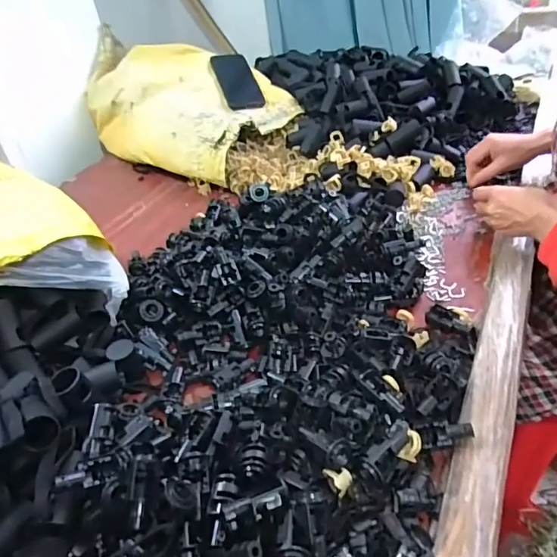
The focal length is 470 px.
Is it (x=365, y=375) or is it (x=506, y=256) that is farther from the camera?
(x=506, y=256)

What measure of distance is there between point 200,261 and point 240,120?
0.362 m

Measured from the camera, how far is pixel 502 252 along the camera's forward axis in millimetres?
640

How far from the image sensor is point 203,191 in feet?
2.952

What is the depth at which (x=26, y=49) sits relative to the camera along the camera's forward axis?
98.1cm

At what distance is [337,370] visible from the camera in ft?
1.613

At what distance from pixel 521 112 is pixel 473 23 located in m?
0.432

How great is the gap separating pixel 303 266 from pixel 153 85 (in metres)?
0.673

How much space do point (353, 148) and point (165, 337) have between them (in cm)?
45.8

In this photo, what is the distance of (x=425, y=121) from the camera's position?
879mm

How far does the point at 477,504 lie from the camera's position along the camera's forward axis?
38.6 cm

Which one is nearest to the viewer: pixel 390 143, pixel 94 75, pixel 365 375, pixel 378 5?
pixel 365 375

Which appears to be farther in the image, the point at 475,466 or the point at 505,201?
the point at 505,201

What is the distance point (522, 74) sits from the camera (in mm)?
1106

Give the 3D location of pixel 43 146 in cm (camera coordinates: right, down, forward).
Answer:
(-53.3, -30.0, 106.2)

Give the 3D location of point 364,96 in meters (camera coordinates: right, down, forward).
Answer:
(0.168, -0.355, 0.912)

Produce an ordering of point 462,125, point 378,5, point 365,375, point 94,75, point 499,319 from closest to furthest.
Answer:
point 365,375, point 499,319, point 462,125, point 94,75, point 378,5

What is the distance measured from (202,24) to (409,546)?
1.754 m

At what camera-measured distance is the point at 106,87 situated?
114.5 cm

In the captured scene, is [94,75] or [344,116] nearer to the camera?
[344,116]

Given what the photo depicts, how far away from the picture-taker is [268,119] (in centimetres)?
95.0

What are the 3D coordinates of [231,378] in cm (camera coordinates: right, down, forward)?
(-5.2, 11.0, 51.7)

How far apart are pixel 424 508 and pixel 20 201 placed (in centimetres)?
56.4
